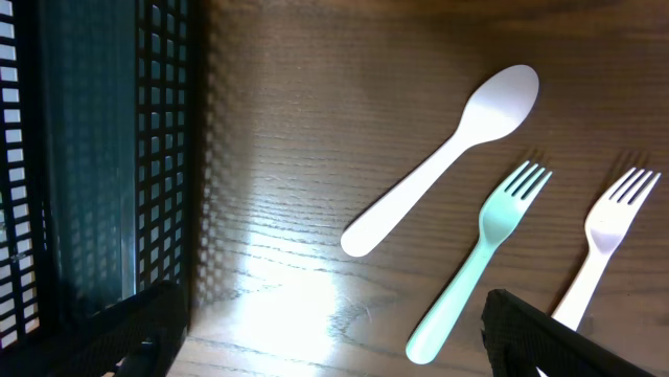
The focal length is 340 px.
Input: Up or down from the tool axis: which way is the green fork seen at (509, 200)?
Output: To aim directly at the green fork seen at (509, 200), the end effector must shift, in its own frame, down.
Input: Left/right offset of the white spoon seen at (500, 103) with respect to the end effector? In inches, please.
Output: 4 in right, approximately.
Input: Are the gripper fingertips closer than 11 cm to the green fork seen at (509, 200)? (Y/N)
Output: N
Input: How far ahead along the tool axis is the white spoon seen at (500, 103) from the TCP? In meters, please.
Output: The white spoon seen at (500, 103) is 0.14 m ahead.
